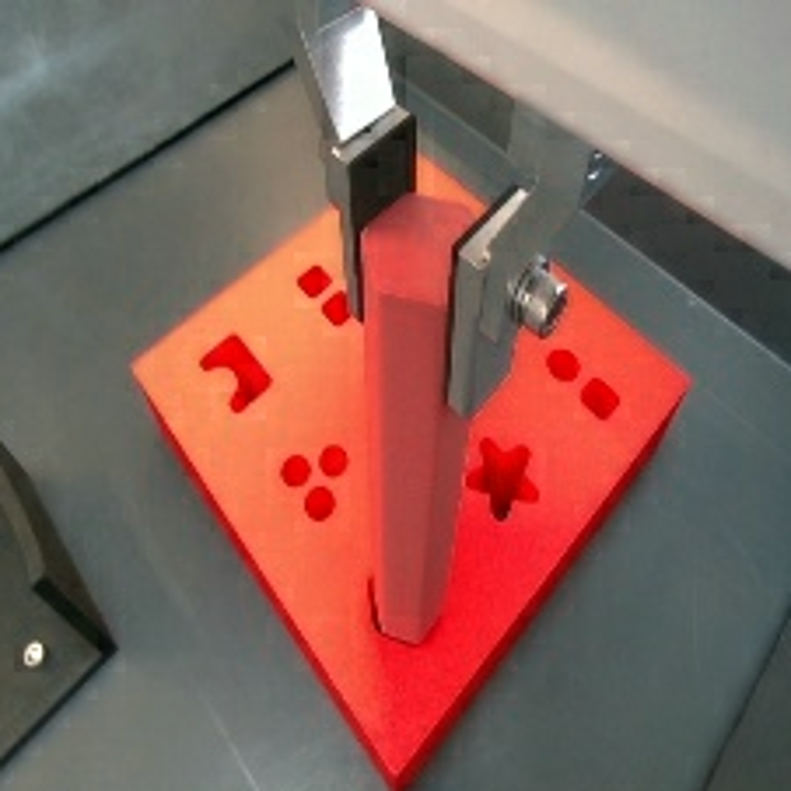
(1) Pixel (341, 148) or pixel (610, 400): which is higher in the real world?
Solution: It's pixel (341, 148).
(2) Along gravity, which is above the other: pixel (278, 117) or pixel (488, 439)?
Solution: It's pixel (488, 439).
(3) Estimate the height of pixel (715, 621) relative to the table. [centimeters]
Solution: It's 0.0cm up.
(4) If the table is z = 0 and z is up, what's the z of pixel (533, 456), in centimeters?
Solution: Its height is 4.9cm.
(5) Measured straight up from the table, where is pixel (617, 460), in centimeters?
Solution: Its height is 4.8cm.
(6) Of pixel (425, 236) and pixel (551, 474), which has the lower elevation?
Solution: It's pixel (551, 474).
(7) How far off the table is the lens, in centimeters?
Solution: The camera is at 28.8cm.
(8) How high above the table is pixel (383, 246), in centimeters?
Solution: Its height is 20.0cm.
